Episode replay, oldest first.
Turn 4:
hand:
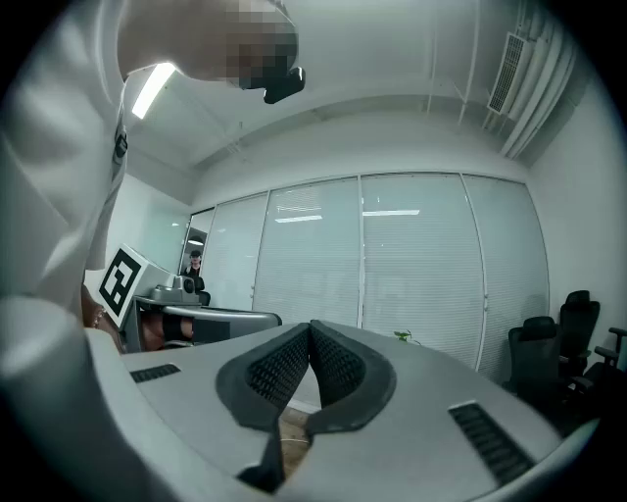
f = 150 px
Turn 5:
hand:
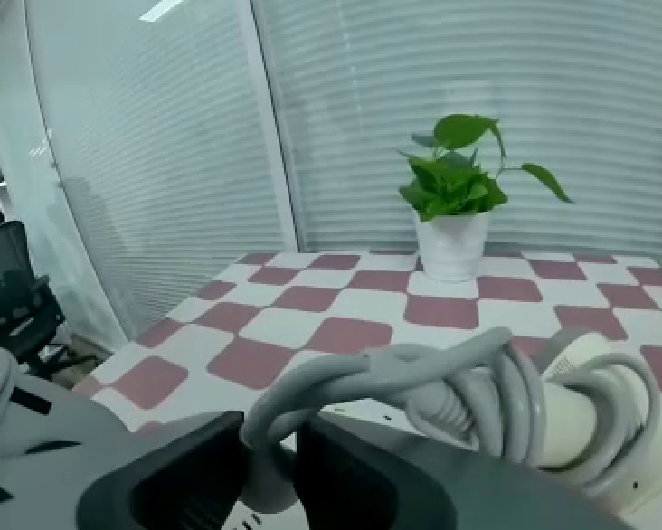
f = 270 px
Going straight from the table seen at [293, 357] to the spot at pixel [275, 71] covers 0.5 metres.
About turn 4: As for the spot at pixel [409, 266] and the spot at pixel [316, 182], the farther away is the spot at pixel [316, 182].
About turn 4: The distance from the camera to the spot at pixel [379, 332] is 1.1 metres.
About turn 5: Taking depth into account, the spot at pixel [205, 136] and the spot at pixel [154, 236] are 0.4 metres apart.
